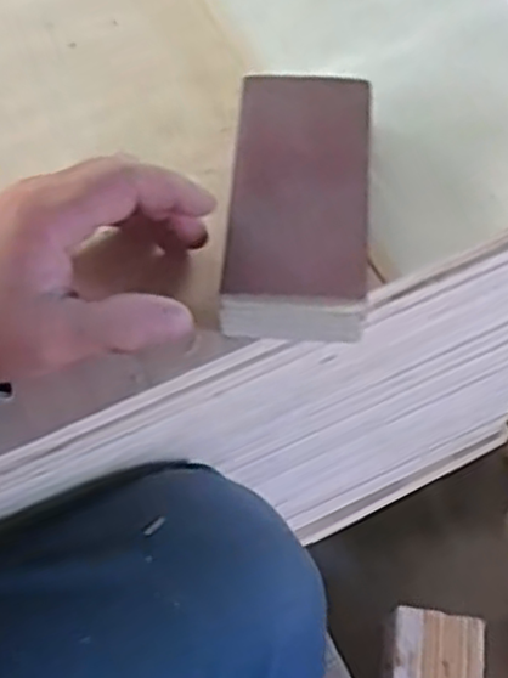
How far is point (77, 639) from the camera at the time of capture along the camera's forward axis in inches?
15.99

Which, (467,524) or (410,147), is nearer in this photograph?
(410,147)

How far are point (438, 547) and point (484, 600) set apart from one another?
2.73 inches

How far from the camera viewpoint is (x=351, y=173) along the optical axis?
0.434 m

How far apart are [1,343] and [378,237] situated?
0.673 feet

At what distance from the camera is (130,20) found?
573mm

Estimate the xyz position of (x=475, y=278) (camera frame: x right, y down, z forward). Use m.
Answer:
(0.128, -0.035, 0.489)

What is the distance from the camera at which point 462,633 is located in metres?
0.770

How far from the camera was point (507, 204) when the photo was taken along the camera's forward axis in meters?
0.470

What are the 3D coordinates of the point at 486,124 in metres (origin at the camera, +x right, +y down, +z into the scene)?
(0.137, -0.127, 0.498)

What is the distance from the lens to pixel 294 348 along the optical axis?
450mm

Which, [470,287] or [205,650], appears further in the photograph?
[470,287]

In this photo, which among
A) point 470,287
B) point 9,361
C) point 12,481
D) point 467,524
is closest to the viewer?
point 9,361

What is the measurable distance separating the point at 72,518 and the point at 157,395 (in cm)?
8.4

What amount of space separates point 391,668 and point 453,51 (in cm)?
52.4

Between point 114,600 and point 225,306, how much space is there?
0.152m

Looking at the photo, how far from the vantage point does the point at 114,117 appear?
20.69 inches

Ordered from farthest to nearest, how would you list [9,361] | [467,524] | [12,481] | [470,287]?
[467,524] > [470,287] > [12,481] > [9,361]

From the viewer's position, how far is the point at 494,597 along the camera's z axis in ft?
2.852

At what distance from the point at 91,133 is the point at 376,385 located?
24.1cm

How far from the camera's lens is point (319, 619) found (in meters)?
0.454

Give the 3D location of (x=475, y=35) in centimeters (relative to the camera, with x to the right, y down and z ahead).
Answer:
(14.1, -19.3, 53.6)
